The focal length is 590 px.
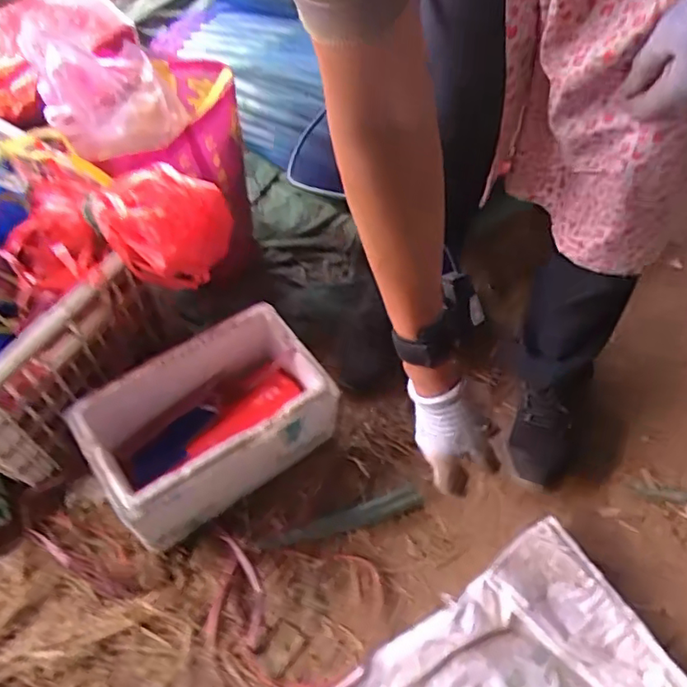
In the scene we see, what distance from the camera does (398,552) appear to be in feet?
2.582

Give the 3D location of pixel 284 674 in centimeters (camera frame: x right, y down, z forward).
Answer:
(-7.2, 40.4, 71.6)

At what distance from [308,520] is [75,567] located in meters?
0.306

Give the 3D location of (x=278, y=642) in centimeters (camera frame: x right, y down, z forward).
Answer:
(-8.2, 37.3, 73.3)

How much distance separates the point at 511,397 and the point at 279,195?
560 millimetres

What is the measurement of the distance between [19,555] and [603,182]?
829mm

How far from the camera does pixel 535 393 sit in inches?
31.96

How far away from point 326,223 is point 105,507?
59.8 centimetres

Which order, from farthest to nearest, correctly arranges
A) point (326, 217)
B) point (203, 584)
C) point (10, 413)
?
point (326, 217), point (203, 584), point (10, 413)

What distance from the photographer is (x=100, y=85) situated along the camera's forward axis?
77.1 cm

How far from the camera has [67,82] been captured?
727 mm

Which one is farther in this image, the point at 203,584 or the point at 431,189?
the point at 203,584

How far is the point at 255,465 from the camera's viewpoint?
0.749 m

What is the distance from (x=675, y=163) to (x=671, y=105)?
3.14 inches

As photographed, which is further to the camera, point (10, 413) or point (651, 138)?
point (10, 413)

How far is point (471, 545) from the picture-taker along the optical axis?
786mm

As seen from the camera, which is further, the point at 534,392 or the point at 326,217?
the point at 326,217

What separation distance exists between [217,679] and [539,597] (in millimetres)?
403

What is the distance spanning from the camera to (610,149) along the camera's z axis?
0.522 metres

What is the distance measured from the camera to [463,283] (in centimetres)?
51.6

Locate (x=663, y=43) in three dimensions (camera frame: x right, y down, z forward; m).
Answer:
(0.231, -0.217, 0.427)

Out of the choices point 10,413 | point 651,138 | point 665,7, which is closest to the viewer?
point 665,7

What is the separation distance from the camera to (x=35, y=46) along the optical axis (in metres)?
0.717
